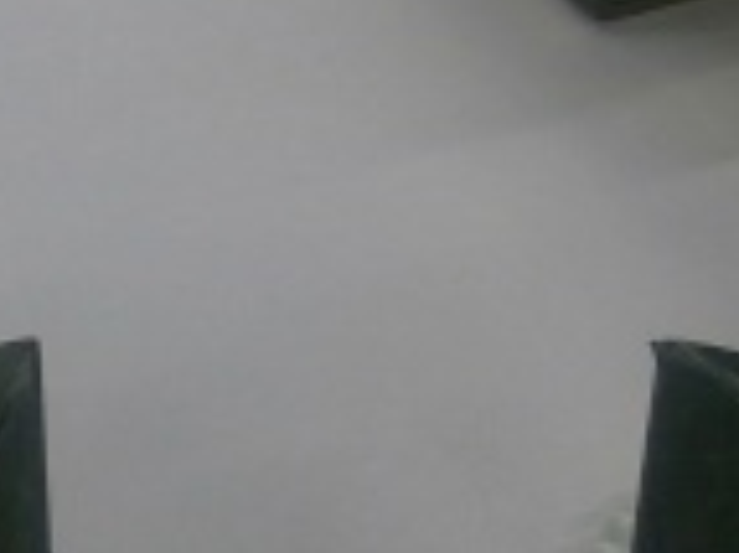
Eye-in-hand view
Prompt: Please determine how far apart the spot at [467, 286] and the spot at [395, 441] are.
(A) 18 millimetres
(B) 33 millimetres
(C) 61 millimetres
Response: (B) 33 millimetres

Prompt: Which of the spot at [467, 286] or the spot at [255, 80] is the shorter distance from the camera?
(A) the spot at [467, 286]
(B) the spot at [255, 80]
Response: (A) the spot at [467, 286]

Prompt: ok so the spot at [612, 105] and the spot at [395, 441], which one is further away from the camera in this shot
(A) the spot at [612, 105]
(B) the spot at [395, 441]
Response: (A) the spot at [612, 105]

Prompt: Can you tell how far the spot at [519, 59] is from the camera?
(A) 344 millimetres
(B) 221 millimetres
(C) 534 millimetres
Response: (B) 221 millimetres

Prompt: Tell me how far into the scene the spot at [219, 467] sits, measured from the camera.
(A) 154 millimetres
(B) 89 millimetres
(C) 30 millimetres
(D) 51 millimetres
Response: (A) 154 millimetres

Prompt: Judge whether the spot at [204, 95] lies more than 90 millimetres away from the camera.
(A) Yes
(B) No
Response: (A) Yes

